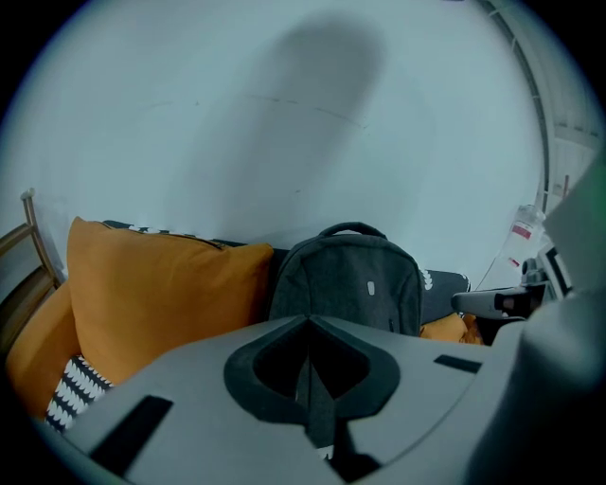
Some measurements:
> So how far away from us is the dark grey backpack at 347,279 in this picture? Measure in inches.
8.4 inches
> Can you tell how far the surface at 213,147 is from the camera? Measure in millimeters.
219 millimeters
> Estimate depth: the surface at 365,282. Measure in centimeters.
22.1 centimeters
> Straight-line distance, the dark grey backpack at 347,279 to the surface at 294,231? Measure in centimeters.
15.8 centimeters
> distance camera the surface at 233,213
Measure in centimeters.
28.2 centimeters
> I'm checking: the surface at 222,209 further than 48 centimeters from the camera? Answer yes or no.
no
